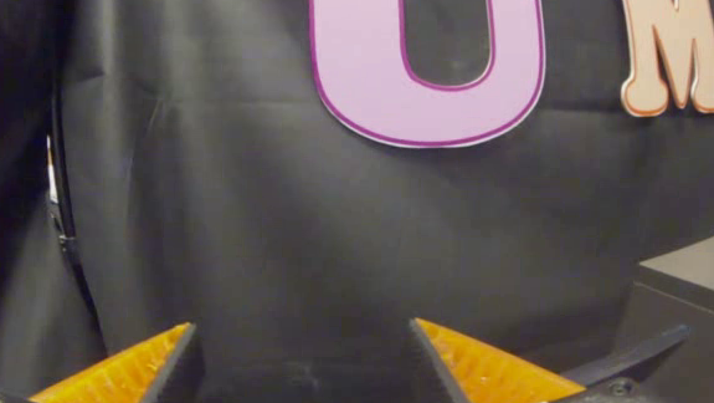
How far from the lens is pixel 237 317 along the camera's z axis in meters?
0.455

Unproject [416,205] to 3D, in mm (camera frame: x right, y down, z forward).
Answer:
(67, 6, 453)

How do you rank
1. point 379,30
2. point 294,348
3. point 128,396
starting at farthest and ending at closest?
point 294,348 > point 379,30 > point 128,396

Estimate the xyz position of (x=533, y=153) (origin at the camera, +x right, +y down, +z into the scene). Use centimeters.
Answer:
(21.0, -6.0, 44.8)

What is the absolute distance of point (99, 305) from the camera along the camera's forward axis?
0.367 m

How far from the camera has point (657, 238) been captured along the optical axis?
0.492 metres

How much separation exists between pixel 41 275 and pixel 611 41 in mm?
722

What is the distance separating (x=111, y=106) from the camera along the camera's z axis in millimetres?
334

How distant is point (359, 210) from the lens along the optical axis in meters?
0.449

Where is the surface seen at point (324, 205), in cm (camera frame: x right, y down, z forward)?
(-3.5, 0.6, 44.4)

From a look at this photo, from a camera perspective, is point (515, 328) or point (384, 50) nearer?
point (384, 50)

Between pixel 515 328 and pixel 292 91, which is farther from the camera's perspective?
pixel 515 328

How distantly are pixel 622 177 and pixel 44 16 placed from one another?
699 millimetres

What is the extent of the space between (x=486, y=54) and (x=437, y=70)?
2.48 inches

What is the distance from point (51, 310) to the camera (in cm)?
31.0

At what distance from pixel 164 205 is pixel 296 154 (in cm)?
15.9

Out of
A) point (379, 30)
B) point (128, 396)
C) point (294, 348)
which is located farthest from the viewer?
point (294, 348)

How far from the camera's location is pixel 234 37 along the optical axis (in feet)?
1.304

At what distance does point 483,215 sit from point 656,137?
29.8cm

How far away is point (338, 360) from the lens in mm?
480

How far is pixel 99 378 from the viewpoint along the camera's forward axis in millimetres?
91

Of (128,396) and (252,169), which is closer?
(128,396)

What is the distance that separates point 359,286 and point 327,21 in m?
0.344
